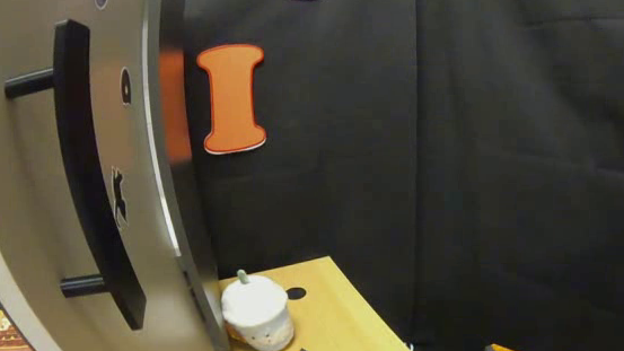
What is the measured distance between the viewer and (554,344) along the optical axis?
389 mm

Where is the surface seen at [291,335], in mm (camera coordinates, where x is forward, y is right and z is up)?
(364, -30, -197)

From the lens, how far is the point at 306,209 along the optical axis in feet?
1.81

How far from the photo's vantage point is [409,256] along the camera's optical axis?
63.6 cm

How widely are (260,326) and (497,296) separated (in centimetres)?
37.4

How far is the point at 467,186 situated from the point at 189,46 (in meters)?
0.46

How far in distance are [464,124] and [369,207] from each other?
21.4 cm

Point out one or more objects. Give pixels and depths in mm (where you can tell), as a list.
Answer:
- small white round jar [254,314]: 326 mm
- dark bar handle [88,172]

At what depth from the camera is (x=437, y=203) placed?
0.57 meters

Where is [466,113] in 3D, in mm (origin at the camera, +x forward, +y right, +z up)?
(487, 222, 106)

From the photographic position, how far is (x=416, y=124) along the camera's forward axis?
58.1cm

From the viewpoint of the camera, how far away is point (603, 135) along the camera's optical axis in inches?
12.14

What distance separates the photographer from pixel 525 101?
39.5 centimetres

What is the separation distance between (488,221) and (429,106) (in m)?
0.23

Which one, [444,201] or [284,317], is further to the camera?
[444,201]

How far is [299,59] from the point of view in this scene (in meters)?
0.49
